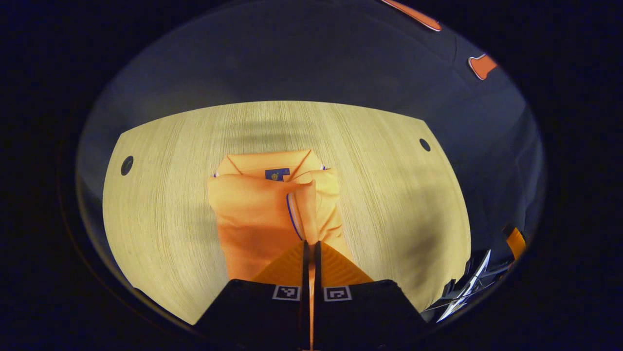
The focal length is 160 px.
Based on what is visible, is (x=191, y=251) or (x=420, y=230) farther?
(x=420, y=230)

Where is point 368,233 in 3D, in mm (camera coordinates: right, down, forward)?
(104, 111, 255)

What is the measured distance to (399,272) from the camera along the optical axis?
0.767 ft

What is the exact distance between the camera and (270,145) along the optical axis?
28.0cm

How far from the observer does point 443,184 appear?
353 millimetres

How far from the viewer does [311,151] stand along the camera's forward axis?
27.2 cm

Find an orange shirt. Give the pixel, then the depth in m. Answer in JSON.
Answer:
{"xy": [263, 214], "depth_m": 0.211}

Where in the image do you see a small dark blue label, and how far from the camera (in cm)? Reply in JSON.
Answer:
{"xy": [277, 174], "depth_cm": 25.5}

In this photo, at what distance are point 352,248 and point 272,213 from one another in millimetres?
153

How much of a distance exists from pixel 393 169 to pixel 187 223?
17.06 inches

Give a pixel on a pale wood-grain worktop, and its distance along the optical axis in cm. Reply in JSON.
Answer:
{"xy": [389, 195], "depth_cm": 29.2}

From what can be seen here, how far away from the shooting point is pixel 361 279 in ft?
0.259

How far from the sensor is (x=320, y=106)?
0.335 meters

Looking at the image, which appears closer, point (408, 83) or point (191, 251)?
point (191, 251)

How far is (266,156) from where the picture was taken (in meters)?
0.262

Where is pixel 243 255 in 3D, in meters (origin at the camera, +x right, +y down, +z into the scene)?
(-0.097, 0.124, 0.184)

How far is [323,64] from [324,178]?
24.3 centimetres

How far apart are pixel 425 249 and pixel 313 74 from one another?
1.664 feet

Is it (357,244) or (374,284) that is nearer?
(374,284)

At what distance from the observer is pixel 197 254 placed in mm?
181

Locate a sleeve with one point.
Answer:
[304, 207]
